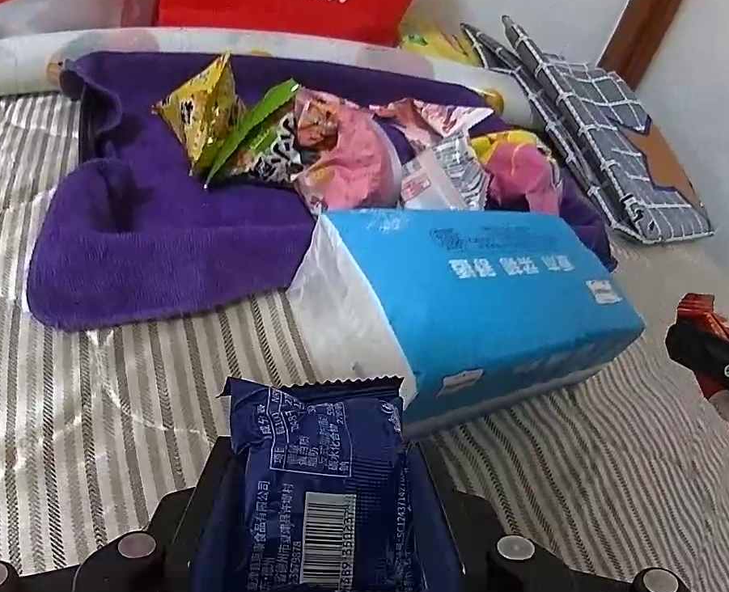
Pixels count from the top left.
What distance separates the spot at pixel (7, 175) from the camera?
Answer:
I'd say 23.0 cm.
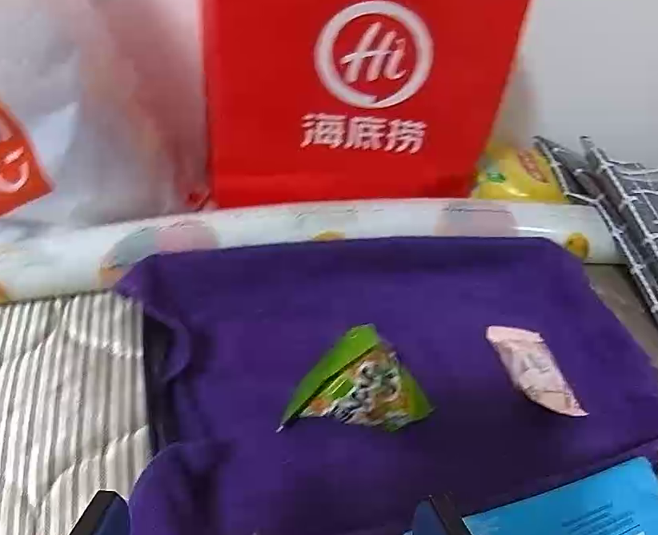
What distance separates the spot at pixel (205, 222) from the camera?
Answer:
I'd say 32.7 cm.
